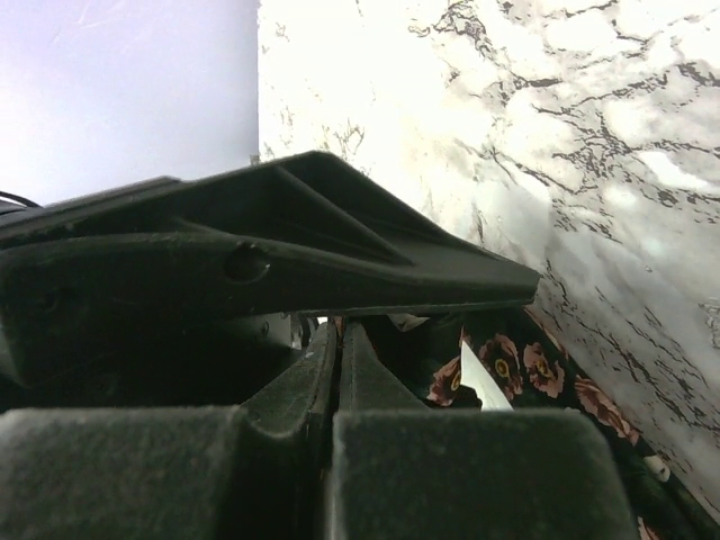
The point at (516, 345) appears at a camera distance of 15.2 centimeters.
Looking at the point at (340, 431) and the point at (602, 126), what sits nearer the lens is the point at (340, 431).
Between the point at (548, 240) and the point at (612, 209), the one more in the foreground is the point at (612, 209).
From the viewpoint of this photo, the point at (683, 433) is 10.9 centimeters away.
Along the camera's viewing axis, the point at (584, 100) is 12.4 centimeters out.
